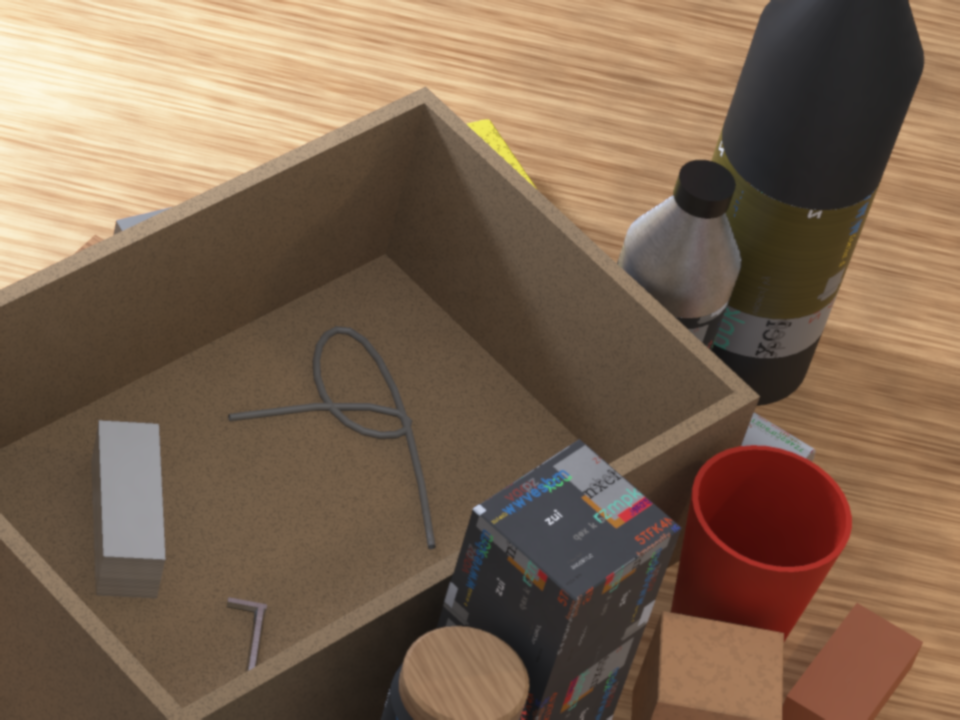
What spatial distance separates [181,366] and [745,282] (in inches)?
11.92

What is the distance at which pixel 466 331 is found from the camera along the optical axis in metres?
2.095

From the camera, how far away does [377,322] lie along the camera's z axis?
2087mm

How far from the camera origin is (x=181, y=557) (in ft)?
6.393

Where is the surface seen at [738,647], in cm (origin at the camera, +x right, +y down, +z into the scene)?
(12.8, 14.2, 189.7)

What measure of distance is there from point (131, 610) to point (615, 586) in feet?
0.962

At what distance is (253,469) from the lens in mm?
1998

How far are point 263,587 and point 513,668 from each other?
23.5 cm

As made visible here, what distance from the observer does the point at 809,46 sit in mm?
1931

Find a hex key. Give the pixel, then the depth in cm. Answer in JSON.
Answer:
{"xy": [256, 627], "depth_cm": 192.1}

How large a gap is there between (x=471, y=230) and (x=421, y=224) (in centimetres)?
4.3

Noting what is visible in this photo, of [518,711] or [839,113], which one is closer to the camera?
[518,711]

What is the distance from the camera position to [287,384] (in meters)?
2.043

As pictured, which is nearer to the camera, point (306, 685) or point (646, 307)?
point (306, 685)

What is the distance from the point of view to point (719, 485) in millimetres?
1943

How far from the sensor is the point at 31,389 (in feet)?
6.414

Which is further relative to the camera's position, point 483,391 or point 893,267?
point 893,267

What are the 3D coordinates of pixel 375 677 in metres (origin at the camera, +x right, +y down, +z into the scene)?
(-0.050, 0.152, 1.841)
